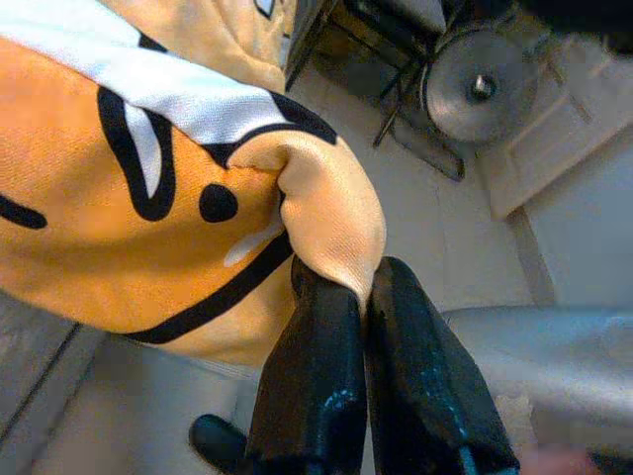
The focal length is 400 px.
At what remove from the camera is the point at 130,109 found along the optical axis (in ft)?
0.298

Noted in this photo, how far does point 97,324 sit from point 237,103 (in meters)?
0.082

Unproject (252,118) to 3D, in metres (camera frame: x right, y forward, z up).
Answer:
(-0.014, 0.089, 0.027)

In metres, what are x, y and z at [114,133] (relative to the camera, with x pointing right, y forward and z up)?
(-0.047, 0.092, 0.024)

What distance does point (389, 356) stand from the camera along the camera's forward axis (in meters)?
0.066

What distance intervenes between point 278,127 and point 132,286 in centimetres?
6.5

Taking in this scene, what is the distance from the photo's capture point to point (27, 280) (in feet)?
0.390

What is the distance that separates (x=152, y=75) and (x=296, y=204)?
0.046 m

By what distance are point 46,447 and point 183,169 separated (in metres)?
0.649

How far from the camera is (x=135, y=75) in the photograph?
0.092 meters

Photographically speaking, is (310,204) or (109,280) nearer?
(310,204)

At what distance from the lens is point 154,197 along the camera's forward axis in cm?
9.7

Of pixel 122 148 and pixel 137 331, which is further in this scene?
pixel 137 331

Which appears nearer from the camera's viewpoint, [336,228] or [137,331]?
[336,228]

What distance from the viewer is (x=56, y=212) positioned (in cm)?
10.1

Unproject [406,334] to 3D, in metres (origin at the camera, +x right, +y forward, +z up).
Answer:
(0.014, 0.067, -0.016)

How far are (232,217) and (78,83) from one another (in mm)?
45

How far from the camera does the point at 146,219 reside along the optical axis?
0.101 meters

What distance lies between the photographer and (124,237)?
105mm

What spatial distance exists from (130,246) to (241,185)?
0.039 metres

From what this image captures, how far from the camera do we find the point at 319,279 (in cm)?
8.0
